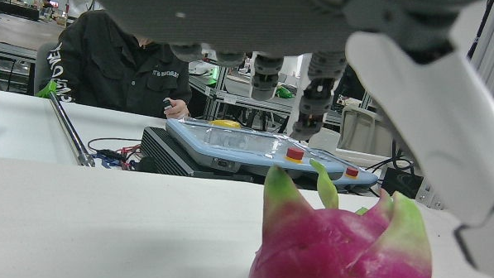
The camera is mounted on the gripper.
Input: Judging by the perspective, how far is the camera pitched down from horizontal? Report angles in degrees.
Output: 13 degrees
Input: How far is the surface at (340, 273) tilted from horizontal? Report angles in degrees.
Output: 40 degrees
